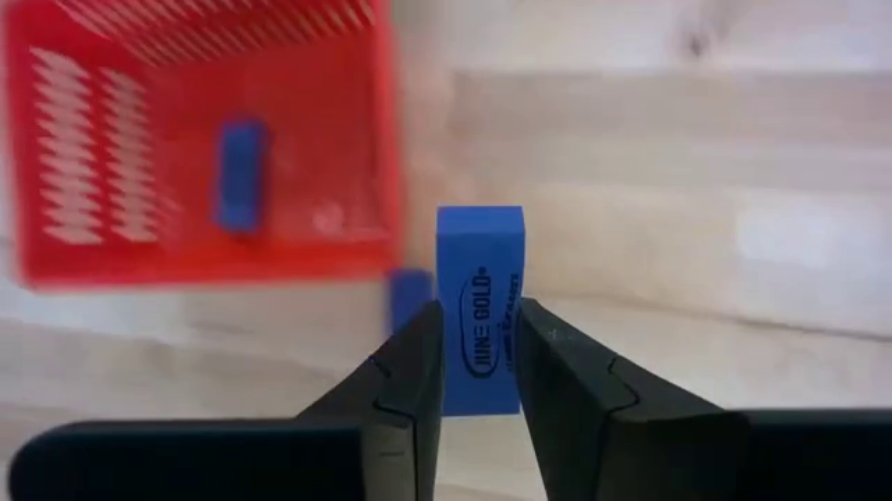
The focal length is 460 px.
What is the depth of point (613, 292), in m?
0.183
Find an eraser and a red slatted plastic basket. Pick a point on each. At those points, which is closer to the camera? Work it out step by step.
Eraser: at (481, 234), depth ~ 10.2 cm
Red slatted plastic basket: at (137, 71), depth ~ 21.3 cm
Compare the depths: 10.2 < 21.3
Closer to the camera: eraser
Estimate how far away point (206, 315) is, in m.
0.221
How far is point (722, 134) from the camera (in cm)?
17.2
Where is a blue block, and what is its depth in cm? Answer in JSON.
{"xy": [410, 283], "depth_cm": 19.5}
